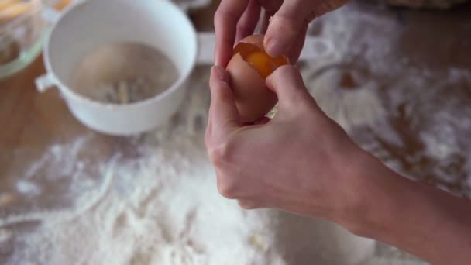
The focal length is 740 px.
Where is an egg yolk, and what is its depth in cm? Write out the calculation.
Position in the image: (259, 59)
Edge pixels: (235, 46), (277, 67)
Span in pixels = sqrt((277 - 235)^2 + (67 - 46)^2) = 47 px
Real span: about 3.0 cm
Distance from the camera = focal length * real span / span in pixels = 740 * 3.0 / 47 = 47.2 cm
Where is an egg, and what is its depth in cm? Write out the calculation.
Position in the image: (252, 78)
Edge pixels: (252, 35), (253, 121)
Span in pixels = sqrt((253 - 252)^2 + (121 - 35)^2) = 86 px
Real span: about 5.6 cm
Distance from the camera = focal length * real span / span in pixels = 740 * 5.6 / 86 = 48.2 cm
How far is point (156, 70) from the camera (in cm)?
69.7
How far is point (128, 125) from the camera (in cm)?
62.9
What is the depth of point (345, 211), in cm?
41.3
